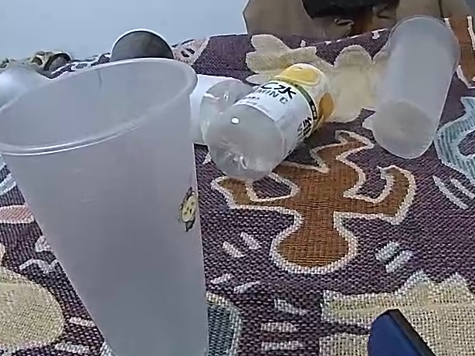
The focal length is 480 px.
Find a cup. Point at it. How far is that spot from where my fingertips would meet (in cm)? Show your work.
Where the fingertips would meet: at (182, 309), depth ≈ 12.9 cm
Cup: at (114, 222), depth ≈ 17.1 cm
Ahead = object depth - fingertip depth = 17.1 - 12.9 = 4.2 cm
Right of the fingertips ≈ -2.4 cm
Down from the fingertips ≈ -2.1 cm
Straight-line distance = √(ahead² + right² + down²) = √(4.2² + (-2.4)² + (-2.1)²) = 5.3 cm
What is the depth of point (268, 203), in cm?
35.6
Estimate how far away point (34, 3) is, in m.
1.99
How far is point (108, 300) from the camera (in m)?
0.20
